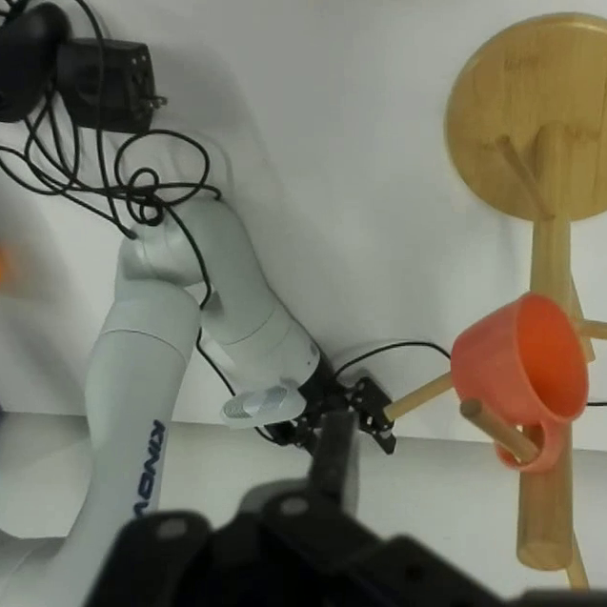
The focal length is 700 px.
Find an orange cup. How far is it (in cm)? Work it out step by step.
Position in the image: (516, 354)
Edges: (486, 316), (564, 432)
Size in pixels = √((564 - 486)² + (432 - 316)²) = 140 px
Real size ≈ 5.6 cm
Depth = focal length · real size / size in pixels = 700 · 5.6 / 140 = 28.0 cm
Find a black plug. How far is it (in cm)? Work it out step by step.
Position in the image: (119, 111)
Edges: (107, 130), (115, 40)
Size in pixels = √((115 - 107)² + (130 - 40)²) = 90 px
Real size ≈ 6.2 cm
Depth = focal length · real size / size in pixels = 700 · 6.2 / 90 = 48.2 cm
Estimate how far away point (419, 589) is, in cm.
8.8
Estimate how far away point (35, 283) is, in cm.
70.1
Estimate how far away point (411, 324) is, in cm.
66.5
